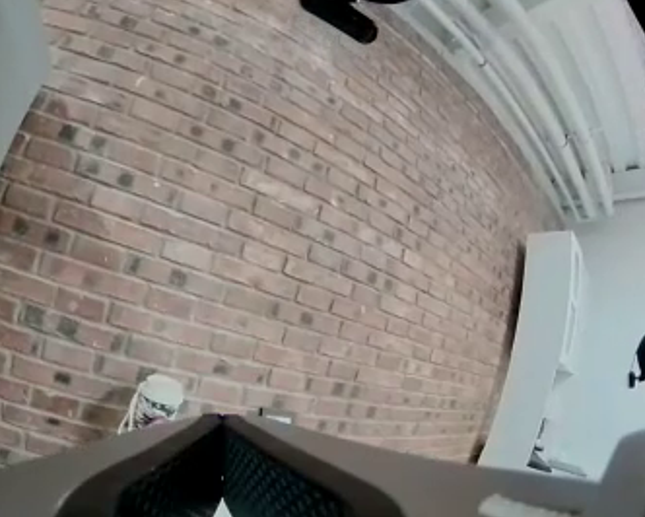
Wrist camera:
In this photo, of pixel (342, 374) and pixel (33, 127), the more distant one is pixel (342, 374).
The front-to-back separation from pixel (78, 173) back to pixel (440, 440) is 724 mm.
Seen from the camera, pixel (216, 35) lies at a depth of 643 mm.
Comparing pixel (267, 26) with pixel (140, 364), the nearer to the camera is pixel (140, 364).
